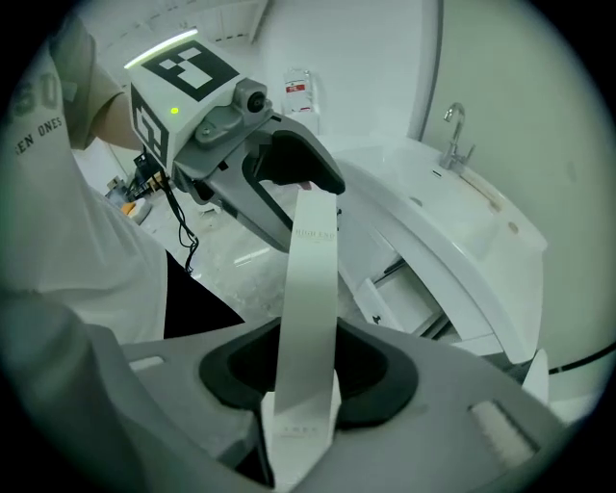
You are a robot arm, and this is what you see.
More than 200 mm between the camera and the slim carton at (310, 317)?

No.

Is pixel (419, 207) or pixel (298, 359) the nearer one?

Pixel (298, 359).

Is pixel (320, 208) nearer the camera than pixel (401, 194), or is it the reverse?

Pixel (320, 208).

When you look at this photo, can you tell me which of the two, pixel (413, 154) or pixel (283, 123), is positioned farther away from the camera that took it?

Pixel (413, 154).

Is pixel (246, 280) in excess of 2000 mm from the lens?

No.

